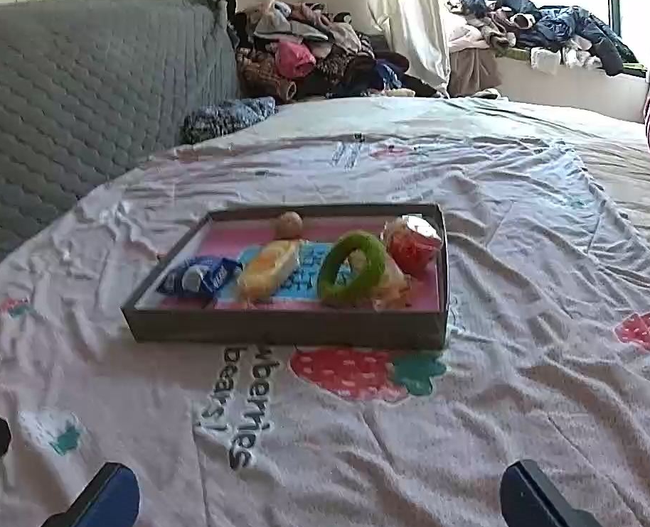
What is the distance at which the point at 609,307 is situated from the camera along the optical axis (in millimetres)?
359

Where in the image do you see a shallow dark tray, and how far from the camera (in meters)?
(284,334), 0.372 meters

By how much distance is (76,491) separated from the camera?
23.4 cm

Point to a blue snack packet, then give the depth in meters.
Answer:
(197, 275), 0.441 meters

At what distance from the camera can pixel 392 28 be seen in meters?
2.325

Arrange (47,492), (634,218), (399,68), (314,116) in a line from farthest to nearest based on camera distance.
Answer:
(399,68) > (314,116) > (634,218) > (47,492)

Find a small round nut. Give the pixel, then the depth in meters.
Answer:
(288,225), 0.538 meters

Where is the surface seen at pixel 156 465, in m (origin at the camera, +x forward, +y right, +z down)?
(0.258, -0.116, 0.134)

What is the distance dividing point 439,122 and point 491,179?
22.51 inches

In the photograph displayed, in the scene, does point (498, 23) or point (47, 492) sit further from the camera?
point (498, 23)

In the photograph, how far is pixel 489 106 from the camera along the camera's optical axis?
1.396 meters

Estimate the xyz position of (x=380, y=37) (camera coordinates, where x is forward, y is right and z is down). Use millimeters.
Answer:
(2358, 322, -1373)

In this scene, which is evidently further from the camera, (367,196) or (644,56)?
(644,56)

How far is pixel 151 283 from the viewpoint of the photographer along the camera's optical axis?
454mm

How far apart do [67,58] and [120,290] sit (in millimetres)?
817

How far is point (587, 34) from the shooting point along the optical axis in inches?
86.76

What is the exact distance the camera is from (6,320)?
45.0 cm

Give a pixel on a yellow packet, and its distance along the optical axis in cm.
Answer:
(268, 268), 43.2 cm

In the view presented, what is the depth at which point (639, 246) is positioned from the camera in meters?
0.444

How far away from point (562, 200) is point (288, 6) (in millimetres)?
1961

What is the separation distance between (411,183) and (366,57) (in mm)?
1533

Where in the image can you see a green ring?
(353, 268)
